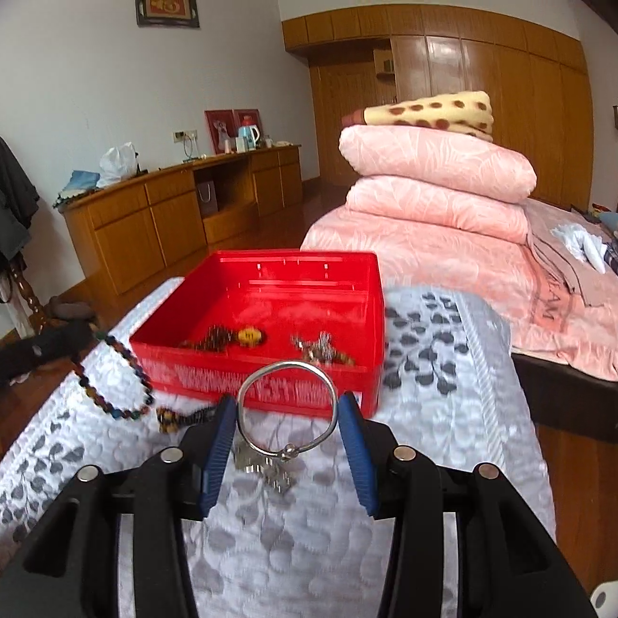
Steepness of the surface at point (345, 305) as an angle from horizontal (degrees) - 2°
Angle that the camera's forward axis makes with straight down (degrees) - 56°
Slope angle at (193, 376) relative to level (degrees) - 88°
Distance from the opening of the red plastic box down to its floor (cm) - 6.5 cm
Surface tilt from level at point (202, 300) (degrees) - 82°
